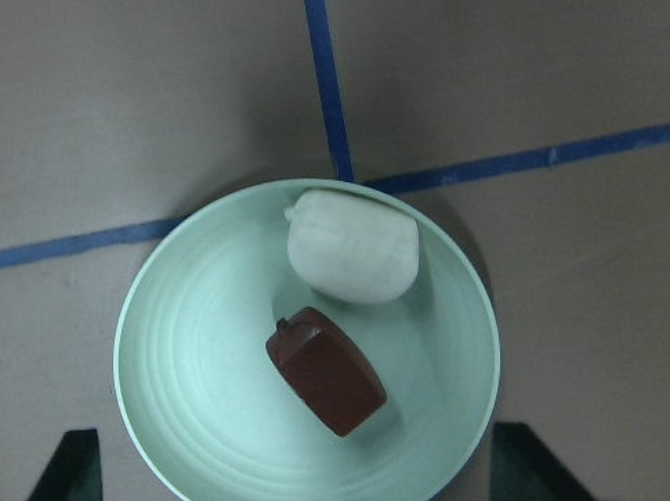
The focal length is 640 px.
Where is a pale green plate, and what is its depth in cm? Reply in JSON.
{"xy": [214, 418], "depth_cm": 36.0}
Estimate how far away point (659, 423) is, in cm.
36.0
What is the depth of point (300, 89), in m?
0.328
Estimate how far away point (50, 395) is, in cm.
36.6
